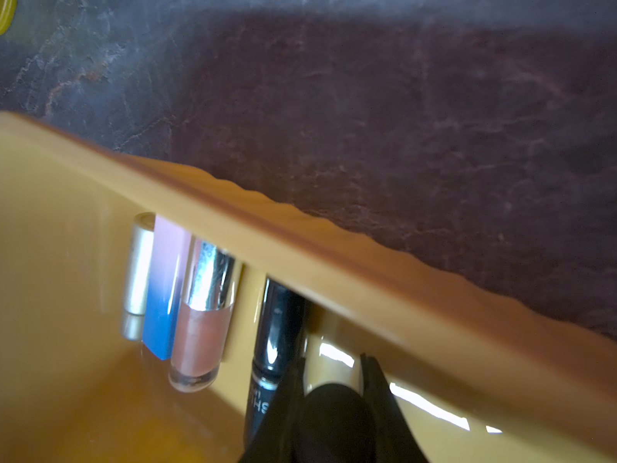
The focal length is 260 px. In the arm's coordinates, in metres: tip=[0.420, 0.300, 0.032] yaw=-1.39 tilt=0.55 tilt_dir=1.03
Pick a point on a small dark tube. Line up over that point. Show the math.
Small dark tube: pixel (284, 306)
Where the gripper would land: (346, 355)
Gap right in the image ~ -0.018 m
Gap up in the image ~ 0.023 m
Image right, in the arm's axes = (cos(yaw), sin(yaw)) = (cos(-1.39), sin(-1.39)) = (0.180, -0.984)
Image up, in the arm's axes = (-sin(yaw), cos(yaw)) = (0.984, 0.180)
Move = gap right * image right + gap up * image up = -0.018 * (0.180, -0.984) + 0.023 * (0.984, 0.180) = (0.019, 0.022) m
Goal = tip + move = (0.420, 0.300) + (0.019, 0.022) = (0.439, 0.322) m
Length of the move = sqrt(0.019**2 + 0.022**2) = 0.029 m
Lined up before the move (within 0.02 m)? 0.029 >= 0.02, so no
